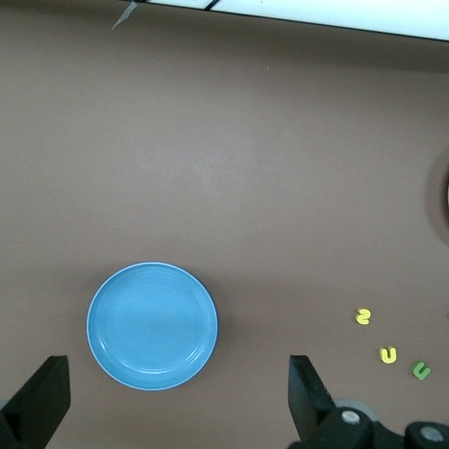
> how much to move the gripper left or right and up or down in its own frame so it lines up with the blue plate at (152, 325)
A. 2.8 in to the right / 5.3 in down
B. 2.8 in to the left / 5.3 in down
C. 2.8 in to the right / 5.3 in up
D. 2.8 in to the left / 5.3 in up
B. 2.8 in to the left / 5.3 in down
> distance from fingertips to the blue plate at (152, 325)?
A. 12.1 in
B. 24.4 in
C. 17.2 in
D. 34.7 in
C. 17.2 in
